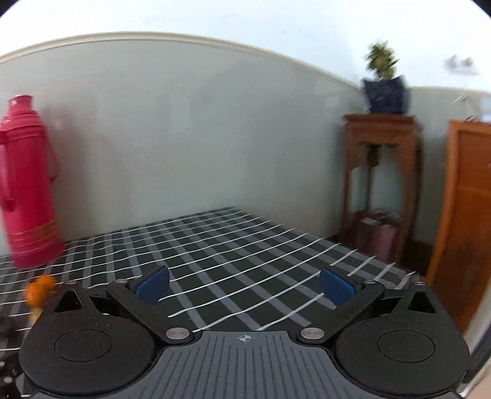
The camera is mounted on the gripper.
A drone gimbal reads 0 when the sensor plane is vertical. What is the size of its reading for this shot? 13 deg
